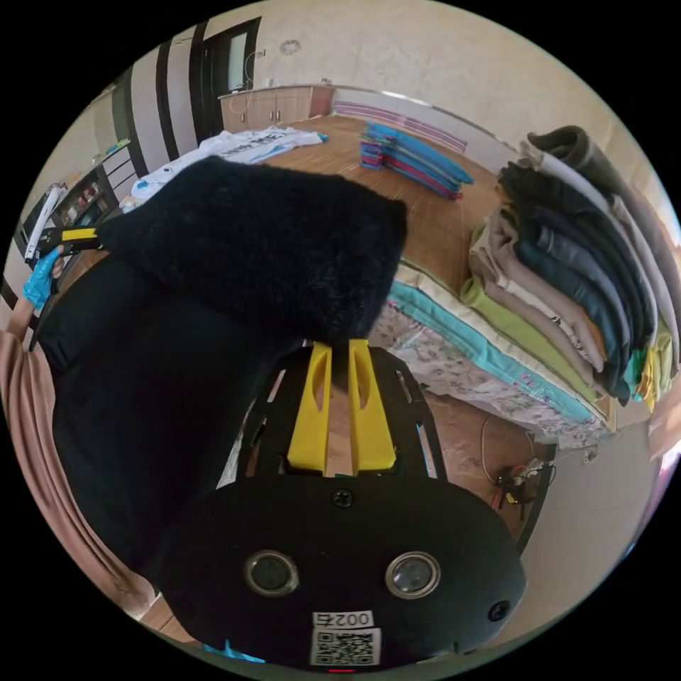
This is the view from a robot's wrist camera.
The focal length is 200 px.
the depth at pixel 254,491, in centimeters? Maybe 4.4 centimetres.
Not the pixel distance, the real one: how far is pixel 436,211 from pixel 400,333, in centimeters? About 34.4 centimetres, straight-line.
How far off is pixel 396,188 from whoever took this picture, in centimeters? I'd estimate 42.3 centimetres.
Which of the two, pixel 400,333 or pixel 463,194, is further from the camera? Pixel 463,194, by depth.
